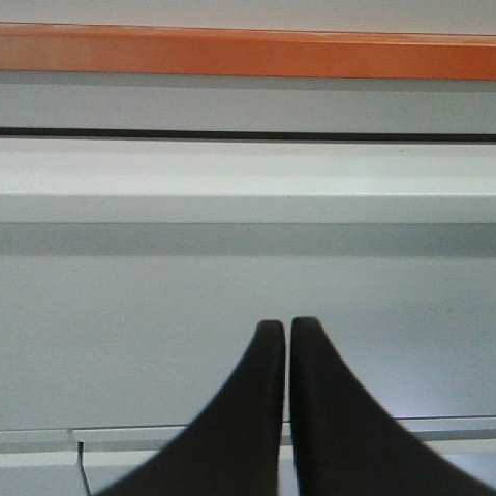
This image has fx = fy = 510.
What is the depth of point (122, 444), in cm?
42.0
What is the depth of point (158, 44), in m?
0.285
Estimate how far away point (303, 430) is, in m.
0.087
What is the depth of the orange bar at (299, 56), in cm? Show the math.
Real size ~ 2.5 cm
Opposite edges: (299, 76), (300, 32)
Size in pixels = sqrt((300 - 299)**2 + (76 - 32)**2) = 44 px
Depth = focal length * real size / size in pixels = 510 * 2.5 / 44 = 29.0 cm
